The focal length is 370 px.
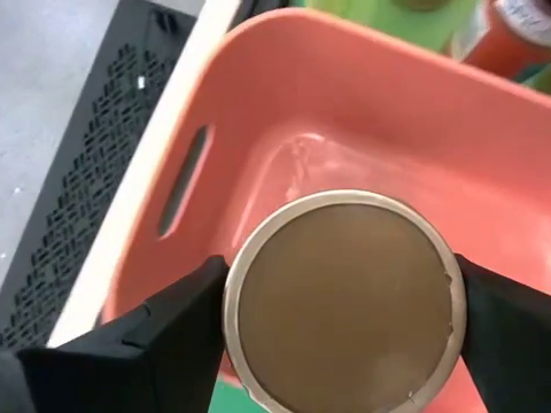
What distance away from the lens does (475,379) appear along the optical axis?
0.274ft

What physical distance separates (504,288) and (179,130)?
0.112m

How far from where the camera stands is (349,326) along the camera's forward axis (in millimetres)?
88

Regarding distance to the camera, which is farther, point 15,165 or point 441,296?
point 15,165

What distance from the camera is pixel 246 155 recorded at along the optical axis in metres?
0.194

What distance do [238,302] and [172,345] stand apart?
23 millimetres

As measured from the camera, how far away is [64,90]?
1151mm

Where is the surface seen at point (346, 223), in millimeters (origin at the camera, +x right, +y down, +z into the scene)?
(17, 4, 90)

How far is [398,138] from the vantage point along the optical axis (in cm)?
18.7

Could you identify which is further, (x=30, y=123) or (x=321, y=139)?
(x=30, y=123)

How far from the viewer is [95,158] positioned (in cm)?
48.3

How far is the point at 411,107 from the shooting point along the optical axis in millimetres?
160

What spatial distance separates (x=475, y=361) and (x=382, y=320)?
0.076 ft

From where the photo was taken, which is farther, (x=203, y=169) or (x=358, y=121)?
(x=358, y=121)

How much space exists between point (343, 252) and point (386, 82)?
0.093m

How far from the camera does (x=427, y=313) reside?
86 mm

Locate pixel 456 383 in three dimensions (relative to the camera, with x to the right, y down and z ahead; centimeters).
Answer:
(9.5, 9.3, 18.6)
